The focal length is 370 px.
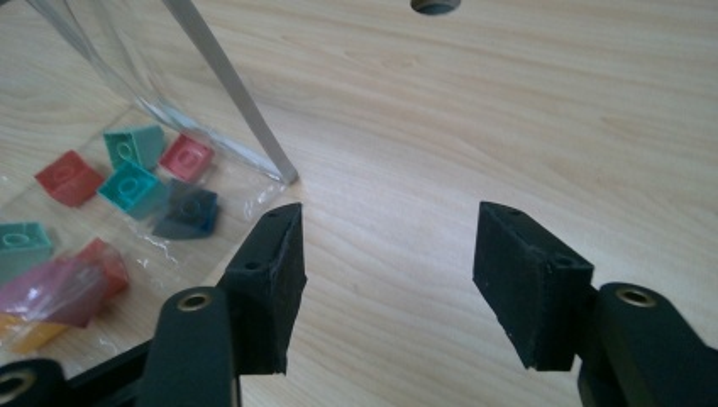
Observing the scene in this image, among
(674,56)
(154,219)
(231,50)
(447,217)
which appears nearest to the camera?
(447,217)

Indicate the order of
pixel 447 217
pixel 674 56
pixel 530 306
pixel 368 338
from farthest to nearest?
pixel 674 56
pixel 447 217
pixel 368 338
pixel 530 306

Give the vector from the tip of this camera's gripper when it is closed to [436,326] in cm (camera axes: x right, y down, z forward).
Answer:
(3.4, 6.2, 9.2)

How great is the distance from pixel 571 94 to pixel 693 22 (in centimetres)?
13.1

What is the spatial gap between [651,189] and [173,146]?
0.33 meters

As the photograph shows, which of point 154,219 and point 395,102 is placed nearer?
point 154,219

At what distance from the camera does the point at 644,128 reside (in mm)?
253

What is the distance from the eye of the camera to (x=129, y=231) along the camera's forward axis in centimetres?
26.7

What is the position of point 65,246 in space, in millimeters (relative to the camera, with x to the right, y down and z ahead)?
(-215, 32, 268)

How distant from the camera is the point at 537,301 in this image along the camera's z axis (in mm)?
73

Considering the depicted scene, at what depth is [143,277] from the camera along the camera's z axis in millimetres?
246

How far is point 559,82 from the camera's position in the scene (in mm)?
285

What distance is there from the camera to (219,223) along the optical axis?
26.0 cm

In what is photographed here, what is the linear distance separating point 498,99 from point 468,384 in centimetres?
20.6

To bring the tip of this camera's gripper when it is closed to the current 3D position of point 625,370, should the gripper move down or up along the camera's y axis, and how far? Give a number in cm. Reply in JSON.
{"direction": "down", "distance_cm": 1.8}

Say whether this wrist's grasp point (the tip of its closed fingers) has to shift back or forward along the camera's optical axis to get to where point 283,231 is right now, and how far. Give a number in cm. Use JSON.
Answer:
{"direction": "back", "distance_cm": 2.5}

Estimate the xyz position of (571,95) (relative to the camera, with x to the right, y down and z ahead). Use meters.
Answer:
(0.161, -0.082, 0.277)

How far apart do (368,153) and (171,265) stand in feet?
0.52

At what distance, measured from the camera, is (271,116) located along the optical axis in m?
0.31

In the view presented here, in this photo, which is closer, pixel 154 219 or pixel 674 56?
pixel 154 219

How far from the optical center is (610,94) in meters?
0.27

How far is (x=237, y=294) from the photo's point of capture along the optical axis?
7.1 centimetres

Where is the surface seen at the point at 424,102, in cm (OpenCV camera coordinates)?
(5.3, -8.1, 29.4)

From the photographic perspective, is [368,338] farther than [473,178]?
No

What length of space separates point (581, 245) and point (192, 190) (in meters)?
0.26

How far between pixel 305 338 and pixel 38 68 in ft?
1.43

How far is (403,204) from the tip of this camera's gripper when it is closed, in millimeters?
137
